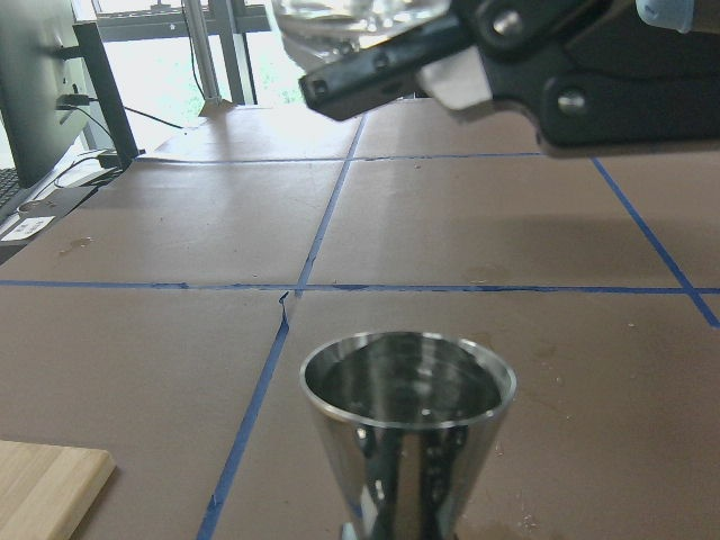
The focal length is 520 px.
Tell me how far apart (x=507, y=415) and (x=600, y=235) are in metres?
0.321

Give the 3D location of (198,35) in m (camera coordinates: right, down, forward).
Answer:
(-0.359, -0.527, 1.159)

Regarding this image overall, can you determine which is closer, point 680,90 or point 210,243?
point 680,90

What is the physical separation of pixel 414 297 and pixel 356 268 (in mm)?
90

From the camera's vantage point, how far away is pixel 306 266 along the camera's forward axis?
61.4 centimetres

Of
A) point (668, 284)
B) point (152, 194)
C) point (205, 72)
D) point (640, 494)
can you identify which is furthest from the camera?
point (205, 72)

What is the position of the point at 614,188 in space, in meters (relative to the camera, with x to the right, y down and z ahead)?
(0.356, -0.119, 0.733)

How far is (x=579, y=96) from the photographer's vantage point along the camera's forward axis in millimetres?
95

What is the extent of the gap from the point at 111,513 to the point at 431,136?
81.6cm

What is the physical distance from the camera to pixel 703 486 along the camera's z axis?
33.9 cm

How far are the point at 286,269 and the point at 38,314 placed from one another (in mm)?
270

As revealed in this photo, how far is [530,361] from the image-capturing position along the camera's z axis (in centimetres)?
45.1

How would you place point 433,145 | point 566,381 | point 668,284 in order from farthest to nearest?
point 433,145
point 668,284
point 566,381

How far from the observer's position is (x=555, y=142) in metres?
0.099

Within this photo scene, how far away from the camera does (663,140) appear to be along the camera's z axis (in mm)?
93

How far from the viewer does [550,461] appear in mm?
364

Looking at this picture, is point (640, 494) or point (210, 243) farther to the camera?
point (210, 243)

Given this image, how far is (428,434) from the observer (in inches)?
5.71

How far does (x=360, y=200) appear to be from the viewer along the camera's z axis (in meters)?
0.758

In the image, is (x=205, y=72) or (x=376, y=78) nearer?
(x=376, y=78)

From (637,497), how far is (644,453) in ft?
0.128

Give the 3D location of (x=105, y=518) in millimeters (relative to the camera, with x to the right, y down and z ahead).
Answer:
(-172, 165, 350)
